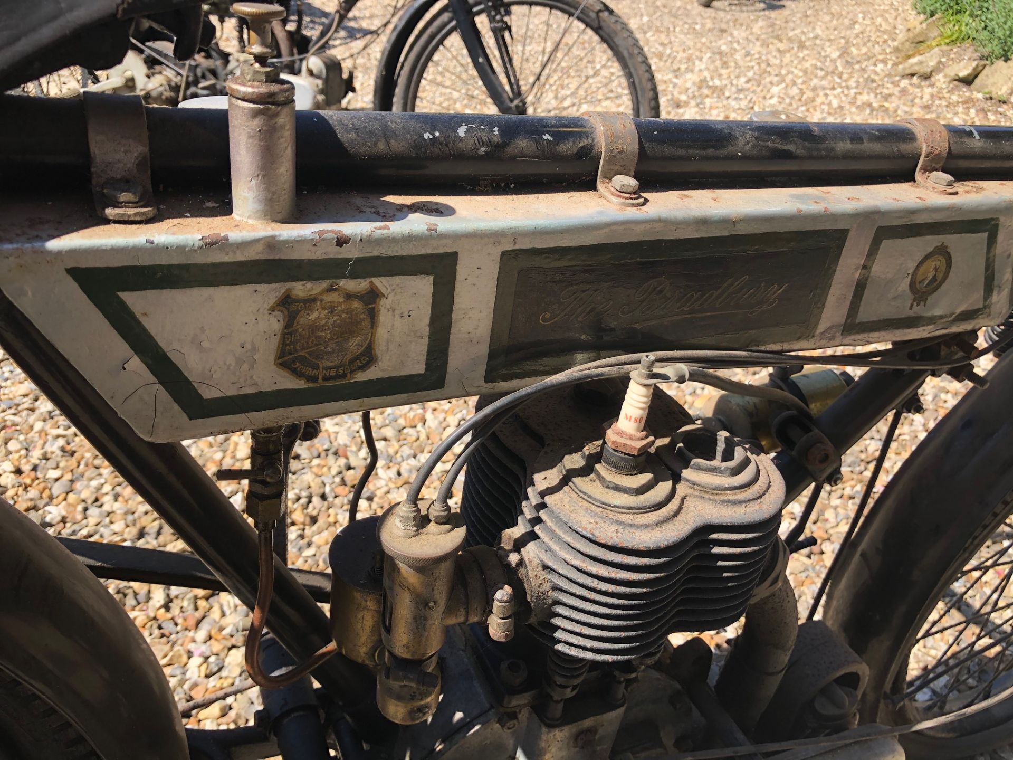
- range to the brass fitting at (416, 608) (mm): 682
- range to the engine cylinder at (623, 522) (mm): 689
- range to the surface at (753, 538) (mm): 717
- range to the surface at (195, 180) (mm): 606
- range to the surface at (617, 442) (mm): 693
- range to the surface at (692, 300) (mm): 700
- 3D distance between the engine cylinder at (623, 522) and the brass fitting at (416, 608) (mm): 118
